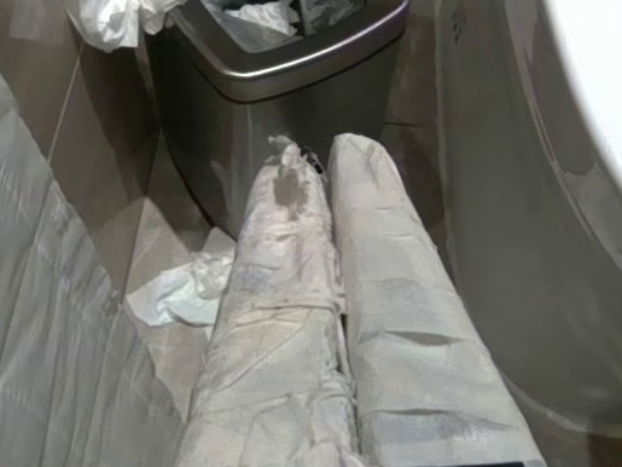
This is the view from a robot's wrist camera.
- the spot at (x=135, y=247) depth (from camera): 81 centimetres.
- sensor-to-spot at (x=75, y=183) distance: 61 centimetres.
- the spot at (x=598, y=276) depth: 45 centimetres.
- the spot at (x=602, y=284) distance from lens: 45 centimetres.
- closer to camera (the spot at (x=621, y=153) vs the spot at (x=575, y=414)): The spot at (x=621, y=153).
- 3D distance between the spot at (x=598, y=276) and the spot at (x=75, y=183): 39 centimetres.
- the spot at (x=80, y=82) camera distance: 59 centimetres.
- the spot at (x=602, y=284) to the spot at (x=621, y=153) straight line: 9 centimetres.
